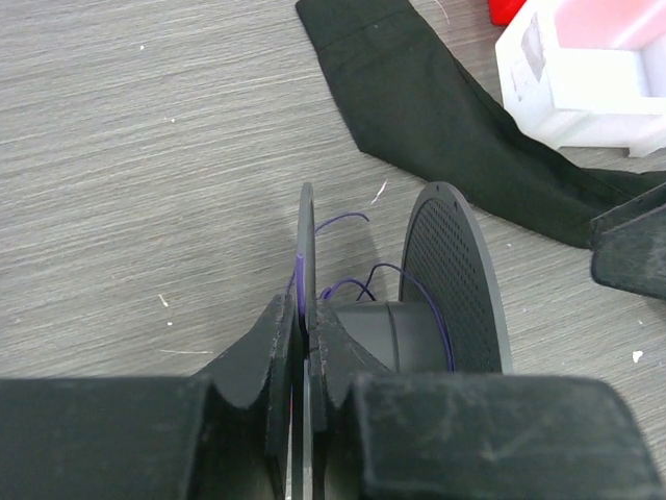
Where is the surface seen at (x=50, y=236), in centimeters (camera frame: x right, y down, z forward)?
(-20.9, -1.0, 31.9)

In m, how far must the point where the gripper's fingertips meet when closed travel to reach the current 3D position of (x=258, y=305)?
0.189

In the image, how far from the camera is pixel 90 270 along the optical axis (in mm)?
318

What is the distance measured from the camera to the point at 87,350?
1.001ft

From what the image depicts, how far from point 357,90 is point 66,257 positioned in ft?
0.866

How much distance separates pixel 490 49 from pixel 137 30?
12.29 inches

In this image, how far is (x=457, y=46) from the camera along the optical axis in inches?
16.29

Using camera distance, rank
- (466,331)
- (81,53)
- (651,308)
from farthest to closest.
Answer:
(651,308), (81,53), (466,331)

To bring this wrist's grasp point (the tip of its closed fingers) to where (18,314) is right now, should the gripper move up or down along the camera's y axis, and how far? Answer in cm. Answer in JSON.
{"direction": "down", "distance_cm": 2.7}

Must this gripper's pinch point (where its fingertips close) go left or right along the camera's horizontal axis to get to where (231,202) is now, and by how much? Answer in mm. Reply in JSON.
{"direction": "left", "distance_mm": 68}

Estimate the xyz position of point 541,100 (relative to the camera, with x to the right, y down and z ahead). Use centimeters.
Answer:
(15.5, -11.1, 34.4)

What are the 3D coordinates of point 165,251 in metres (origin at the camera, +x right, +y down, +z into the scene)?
(-0.125, 0.001, 0.330)

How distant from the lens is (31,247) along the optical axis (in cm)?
31.5

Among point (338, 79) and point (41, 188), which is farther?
point (338, 79)

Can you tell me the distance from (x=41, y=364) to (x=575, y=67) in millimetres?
508

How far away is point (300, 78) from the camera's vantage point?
381 mm

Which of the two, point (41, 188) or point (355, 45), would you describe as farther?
point (355, 45)

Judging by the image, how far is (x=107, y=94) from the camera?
0.352 metres

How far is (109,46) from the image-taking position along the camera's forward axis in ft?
1.186

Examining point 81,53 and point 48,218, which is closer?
point 48,218

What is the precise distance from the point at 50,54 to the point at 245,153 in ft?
0.592

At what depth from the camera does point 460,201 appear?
180 mm

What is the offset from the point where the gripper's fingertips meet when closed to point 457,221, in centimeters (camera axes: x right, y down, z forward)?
(6.0, -3.0, 3.1)

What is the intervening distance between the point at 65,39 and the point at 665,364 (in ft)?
1.820

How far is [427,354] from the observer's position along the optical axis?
19.4cm

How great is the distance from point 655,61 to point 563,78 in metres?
0.175

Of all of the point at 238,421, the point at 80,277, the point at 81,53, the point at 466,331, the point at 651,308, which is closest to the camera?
the point at 238,421
